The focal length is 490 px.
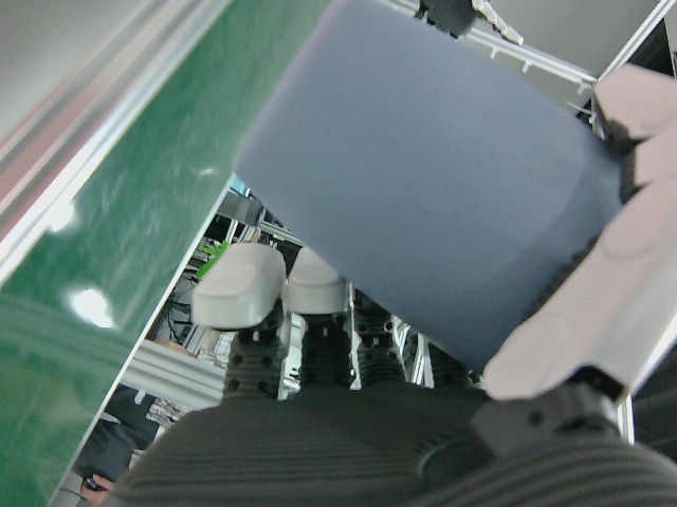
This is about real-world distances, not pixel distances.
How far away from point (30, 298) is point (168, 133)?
0.637 feet

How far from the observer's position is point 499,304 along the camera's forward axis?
10.3cm

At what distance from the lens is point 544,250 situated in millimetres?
98

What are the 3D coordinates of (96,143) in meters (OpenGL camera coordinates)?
(-0.167, 0.078, -0.336)

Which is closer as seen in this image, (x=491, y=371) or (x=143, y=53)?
(x=491, y=371)

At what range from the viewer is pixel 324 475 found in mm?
76

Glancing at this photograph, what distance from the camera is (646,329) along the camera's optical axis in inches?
2.75

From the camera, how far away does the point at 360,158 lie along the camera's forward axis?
0.10 m

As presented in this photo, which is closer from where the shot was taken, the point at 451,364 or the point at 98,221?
the point at 451,364

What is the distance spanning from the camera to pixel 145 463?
8.4 cm

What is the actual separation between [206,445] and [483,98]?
0.09 metres

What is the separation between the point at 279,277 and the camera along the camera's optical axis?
149mm

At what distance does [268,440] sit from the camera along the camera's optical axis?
8.4 cm

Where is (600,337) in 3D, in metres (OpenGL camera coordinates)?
(0.037, -0.011, -0.070)

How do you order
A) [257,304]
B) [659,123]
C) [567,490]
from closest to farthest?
[567,490] → [659,123] → [257,304]

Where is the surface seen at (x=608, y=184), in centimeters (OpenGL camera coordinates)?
(5.4, 1.5, -9.8)

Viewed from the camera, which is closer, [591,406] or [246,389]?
[591,406]

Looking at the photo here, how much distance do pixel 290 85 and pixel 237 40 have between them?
485mm

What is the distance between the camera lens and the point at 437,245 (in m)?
0.10

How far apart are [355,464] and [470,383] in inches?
3.11

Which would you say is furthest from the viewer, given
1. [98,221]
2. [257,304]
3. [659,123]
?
[98,221]

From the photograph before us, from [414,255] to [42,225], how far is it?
0.939 ft

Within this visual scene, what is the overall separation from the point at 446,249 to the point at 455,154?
0.064 ft
